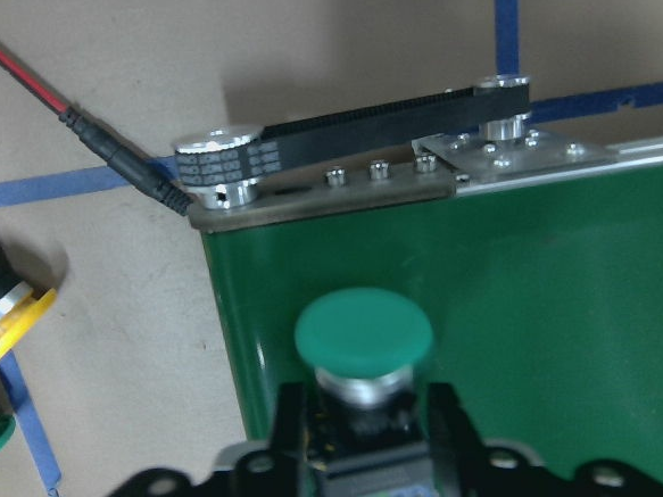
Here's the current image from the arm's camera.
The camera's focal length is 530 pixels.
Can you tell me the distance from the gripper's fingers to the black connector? roughly 0.135 m
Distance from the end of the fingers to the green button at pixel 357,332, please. The fingertips are 0.027 m from the green button at pixel 357,332.
